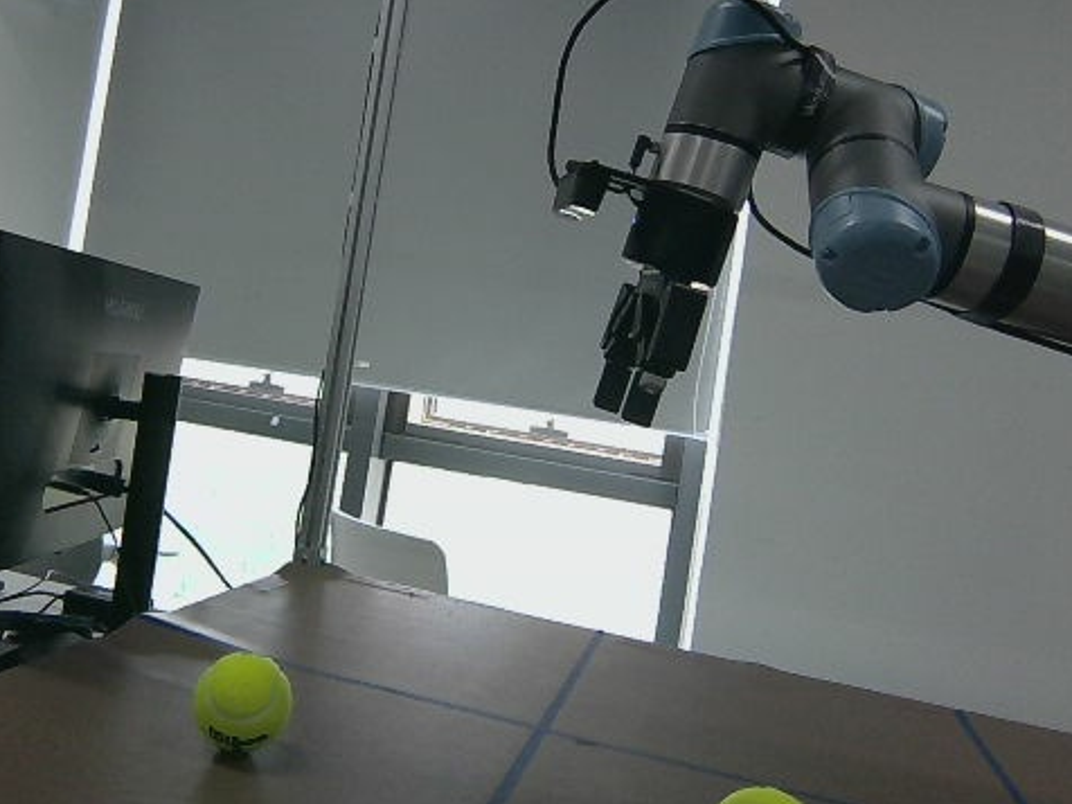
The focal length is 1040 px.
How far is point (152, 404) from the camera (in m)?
1.116
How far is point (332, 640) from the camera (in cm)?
103.8
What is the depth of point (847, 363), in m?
2.314
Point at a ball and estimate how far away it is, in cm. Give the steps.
Position in the image: (242, 692)
Edges: (199, 722), (286, 678)
Size in pixels = sqrt((286 - 199)**2 + (722 - 678)**2) = 97 px
True size ~ 6.4 cm
Depth = focal length * true size / size in pixels = 1040 * 6.4 / 97 = 68.6 cm
